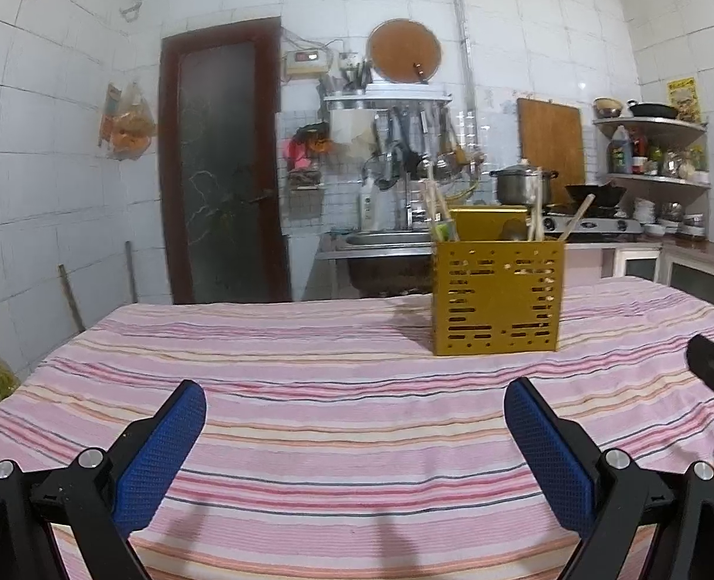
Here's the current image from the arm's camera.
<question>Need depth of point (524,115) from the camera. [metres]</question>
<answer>1.589 metres</answer>
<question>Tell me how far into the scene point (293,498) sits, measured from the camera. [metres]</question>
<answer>0.202 metres</answer>
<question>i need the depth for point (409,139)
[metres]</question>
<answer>1.550 metres</answer>
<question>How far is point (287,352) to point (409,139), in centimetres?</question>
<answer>140.3 centimetres</answer>
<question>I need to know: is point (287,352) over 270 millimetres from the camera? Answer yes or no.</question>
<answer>Yes</answer>
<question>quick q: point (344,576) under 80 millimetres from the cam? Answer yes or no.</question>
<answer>No</answer>
